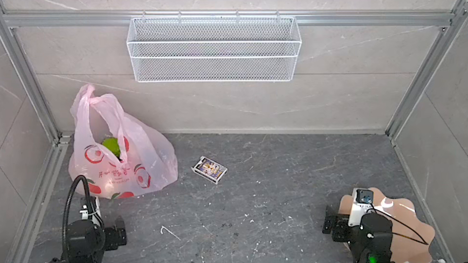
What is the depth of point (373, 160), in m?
1.164
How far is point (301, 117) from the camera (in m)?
1.213
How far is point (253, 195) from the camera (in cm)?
106.8
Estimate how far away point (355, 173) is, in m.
1.127
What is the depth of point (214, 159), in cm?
114.7
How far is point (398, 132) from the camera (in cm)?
124.5
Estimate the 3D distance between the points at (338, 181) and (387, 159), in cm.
20.8
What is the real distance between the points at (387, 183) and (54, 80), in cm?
108.6
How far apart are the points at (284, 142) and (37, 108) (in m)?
0.824
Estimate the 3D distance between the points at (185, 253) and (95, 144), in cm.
37.4
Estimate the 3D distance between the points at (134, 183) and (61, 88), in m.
0.406
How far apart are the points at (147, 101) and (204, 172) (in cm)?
30.5
